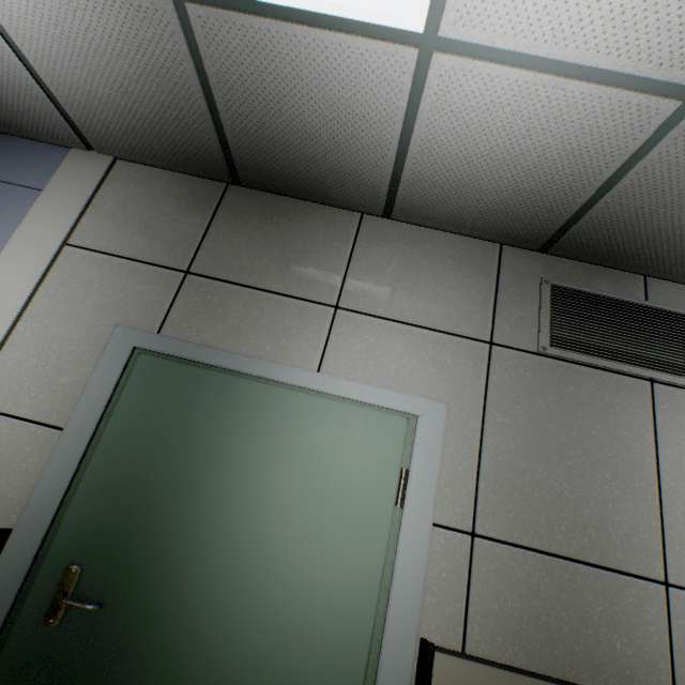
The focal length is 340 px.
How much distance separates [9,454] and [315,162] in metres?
2.17

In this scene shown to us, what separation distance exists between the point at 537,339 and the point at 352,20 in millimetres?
1768

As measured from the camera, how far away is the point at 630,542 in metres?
1.66

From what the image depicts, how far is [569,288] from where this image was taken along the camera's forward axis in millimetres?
2104

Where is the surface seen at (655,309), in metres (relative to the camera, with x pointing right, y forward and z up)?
(1.90, 2.08, 0.20)

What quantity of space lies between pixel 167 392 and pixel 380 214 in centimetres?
164

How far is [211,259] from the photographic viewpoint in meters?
2.08

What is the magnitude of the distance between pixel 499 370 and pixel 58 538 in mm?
2321

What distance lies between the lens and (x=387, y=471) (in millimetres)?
1710

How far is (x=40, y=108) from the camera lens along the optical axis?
2039 mm

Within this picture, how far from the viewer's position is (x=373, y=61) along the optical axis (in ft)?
4.57

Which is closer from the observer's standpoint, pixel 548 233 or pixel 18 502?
pixel 18 502

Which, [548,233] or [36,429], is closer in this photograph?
[36,429]

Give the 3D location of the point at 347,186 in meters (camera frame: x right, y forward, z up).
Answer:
(0.03, 2.04, 0.93)

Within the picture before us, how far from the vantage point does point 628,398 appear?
1.90m

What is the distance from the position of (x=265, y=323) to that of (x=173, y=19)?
53.9 inches

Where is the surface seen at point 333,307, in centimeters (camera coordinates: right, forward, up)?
(-5, 201, 20)

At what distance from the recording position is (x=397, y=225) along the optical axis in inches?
87.6

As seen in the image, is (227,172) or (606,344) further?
(227,172)

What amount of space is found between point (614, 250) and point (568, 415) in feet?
3.36

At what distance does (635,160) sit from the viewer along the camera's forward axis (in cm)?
152
